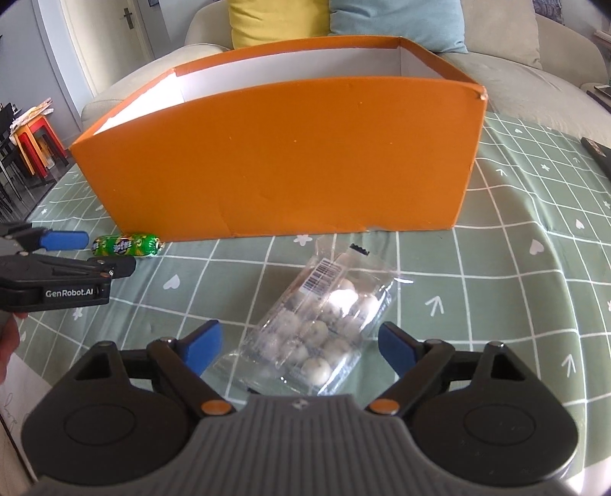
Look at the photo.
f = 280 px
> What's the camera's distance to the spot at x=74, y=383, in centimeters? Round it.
It's roughly 5 centimeters from the lens.
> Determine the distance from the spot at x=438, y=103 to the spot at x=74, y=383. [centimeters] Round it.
They're about 19 centimeters apart.
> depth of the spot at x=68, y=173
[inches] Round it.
Estimated at 17 inches.
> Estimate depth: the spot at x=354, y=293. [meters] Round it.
Close to 0.16 meters.
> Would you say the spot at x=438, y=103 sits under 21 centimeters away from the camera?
yes
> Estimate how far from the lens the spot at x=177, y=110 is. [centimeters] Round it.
Maybe 14 centimeters.
